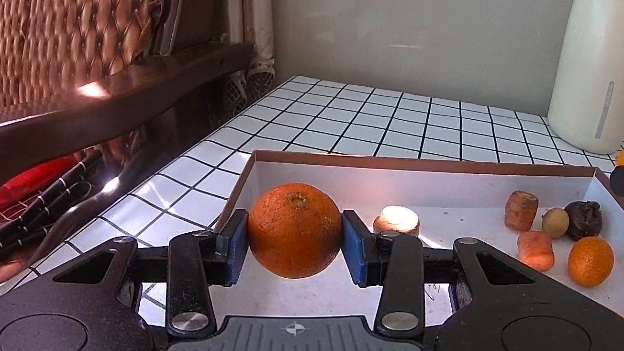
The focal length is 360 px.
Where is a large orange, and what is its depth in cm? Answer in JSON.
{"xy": [294, 221], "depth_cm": 12.7}
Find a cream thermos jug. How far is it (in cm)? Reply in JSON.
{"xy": [581, 85], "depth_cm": 34.7}
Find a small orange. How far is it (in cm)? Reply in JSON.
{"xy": [592, 258], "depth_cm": 17.7}
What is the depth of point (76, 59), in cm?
54.8
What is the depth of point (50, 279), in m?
0.064
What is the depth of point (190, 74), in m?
0.448
